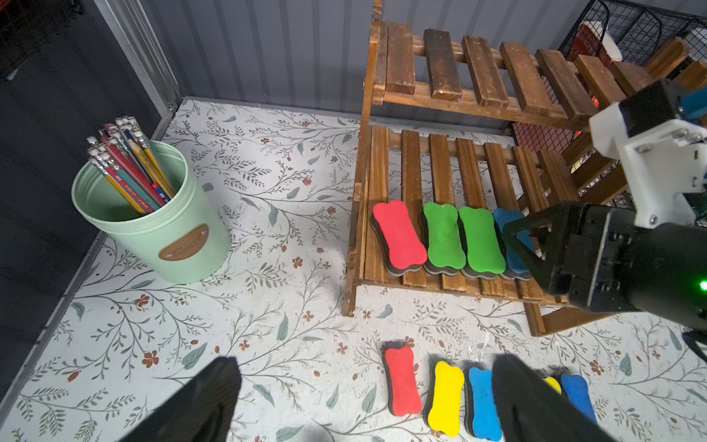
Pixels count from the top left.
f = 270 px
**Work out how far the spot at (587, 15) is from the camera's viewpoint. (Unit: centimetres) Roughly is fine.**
45 cm

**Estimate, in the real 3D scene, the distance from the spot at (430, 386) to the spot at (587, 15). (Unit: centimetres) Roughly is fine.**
63 cm

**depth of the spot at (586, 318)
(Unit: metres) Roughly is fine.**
0.32 m

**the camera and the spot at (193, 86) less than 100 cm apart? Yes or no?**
Yes

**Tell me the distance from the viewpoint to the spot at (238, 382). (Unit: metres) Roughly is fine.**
0.10 m

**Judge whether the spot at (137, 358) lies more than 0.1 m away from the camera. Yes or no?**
Yes

